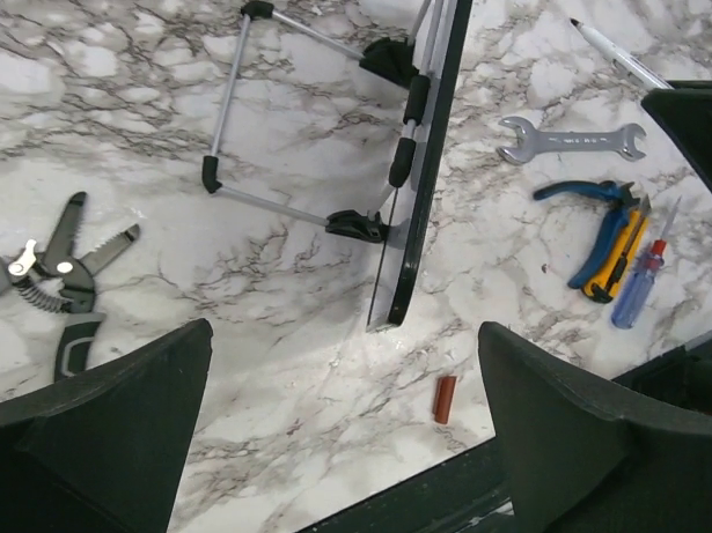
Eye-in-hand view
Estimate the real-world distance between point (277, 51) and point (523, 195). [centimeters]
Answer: About 26.7 cm.
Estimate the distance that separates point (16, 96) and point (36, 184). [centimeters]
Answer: About 5.6 cm.
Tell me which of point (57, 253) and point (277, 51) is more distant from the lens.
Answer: Point (277, 51).
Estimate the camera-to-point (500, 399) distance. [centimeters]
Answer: About 12.5 cm.
